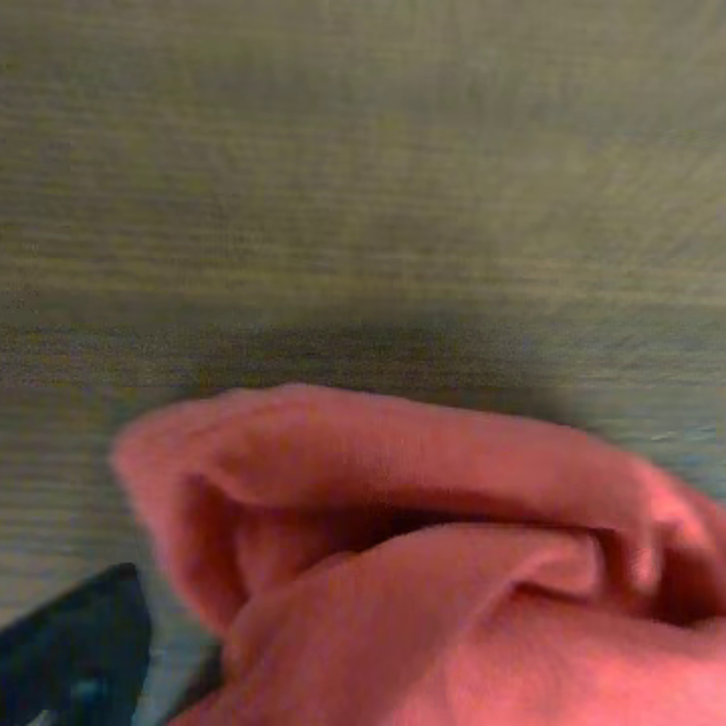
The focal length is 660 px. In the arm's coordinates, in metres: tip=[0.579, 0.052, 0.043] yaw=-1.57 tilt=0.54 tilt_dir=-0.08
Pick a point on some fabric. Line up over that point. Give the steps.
Fabric: pixel (446, 565)
Going straight down, the gripper lands at: (449, 566)
Gap right in the picture ≈ 0.000 m
Gap up in the picture ≈ -0.001 m
Picture right, in the arm's axes = (cos(yaw), sin(yaw)) = (cos(-1.57), sin(-1.57)) = (0.001, -1.000)
Picture up, in the arm's axes = (-sin(yaw), cos(yaw)) = (1.000, 0.001)
Move = gap right · picture right + gap up · picture up = 0.000 · (0.001, -1.000) + (-0.001) · (1.000, 0.001) = (-0.001, 0.000) m
Goal = tip + move = (0.579, 0.052) + (-0.001, 0.000) = (0.578, 0.052) m
Length of the move = √((-0.001)² + 0.000²) = 0.001 m
Already lined up (within 0.02 m)? 0.001 < 0.02, so yes
